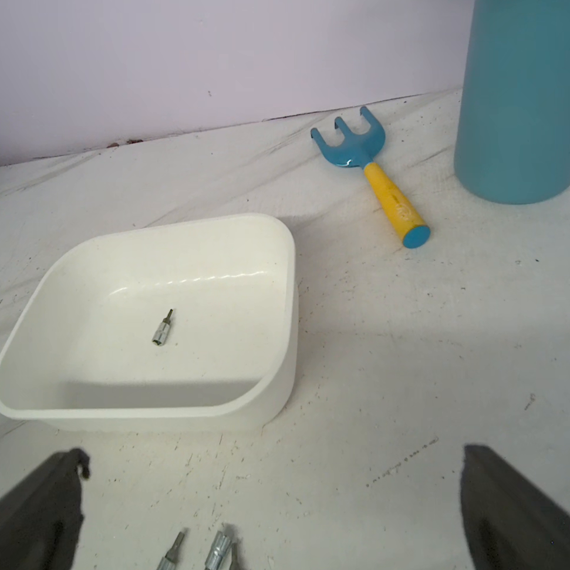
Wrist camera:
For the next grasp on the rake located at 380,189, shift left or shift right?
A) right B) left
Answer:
A)
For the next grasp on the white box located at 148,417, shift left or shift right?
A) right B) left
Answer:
B)
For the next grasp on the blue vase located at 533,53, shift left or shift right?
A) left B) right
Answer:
B)
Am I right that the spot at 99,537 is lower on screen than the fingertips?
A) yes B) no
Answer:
A)
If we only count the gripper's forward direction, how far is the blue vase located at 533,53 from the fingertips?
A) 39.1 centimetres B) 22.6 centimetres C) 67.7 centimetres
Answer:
B)
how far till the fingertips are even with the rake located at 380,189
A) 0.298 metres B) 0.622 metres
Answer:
A)
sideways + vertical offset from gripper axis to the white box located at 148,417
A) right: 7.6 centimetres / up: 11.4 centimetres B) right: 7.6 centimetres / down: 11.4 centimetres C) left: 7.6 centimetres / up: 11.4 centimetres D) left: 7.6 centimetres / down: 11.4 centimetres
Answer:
D)
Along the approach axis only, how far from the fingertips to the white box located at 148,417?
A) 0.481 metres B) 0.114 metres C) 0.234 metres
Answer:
B)
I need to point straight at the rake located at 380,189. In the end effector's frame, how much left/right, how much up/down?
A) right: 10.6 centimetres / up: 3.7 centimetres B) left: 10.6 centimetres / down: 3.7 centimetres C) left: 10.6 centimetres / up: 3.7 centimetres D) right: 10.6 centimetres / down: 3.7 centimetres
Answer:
D)
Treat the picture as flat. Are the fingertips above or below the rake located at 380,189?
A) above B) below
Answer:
B)
